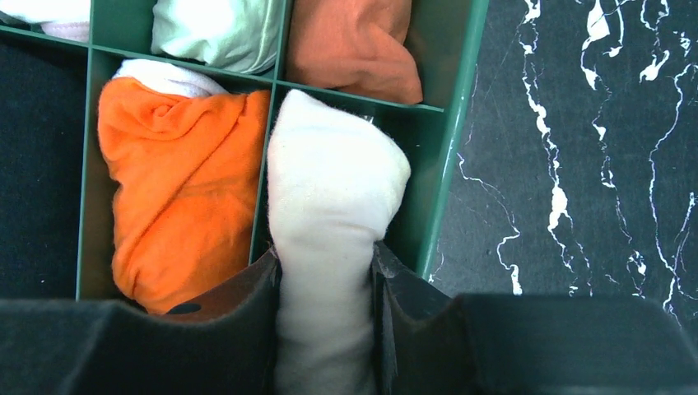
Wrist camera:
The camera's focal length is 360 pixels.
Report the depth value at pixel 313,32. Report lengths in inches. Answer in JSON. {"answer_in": 5.4}
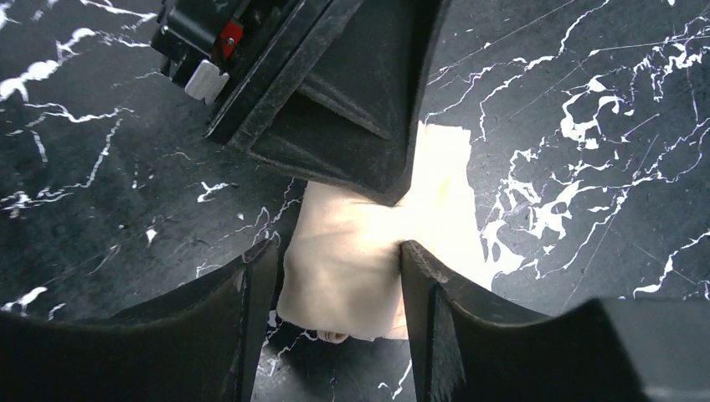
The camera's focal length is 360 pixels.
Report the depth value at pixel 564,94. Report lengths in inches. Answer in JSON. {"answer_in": 7.9}
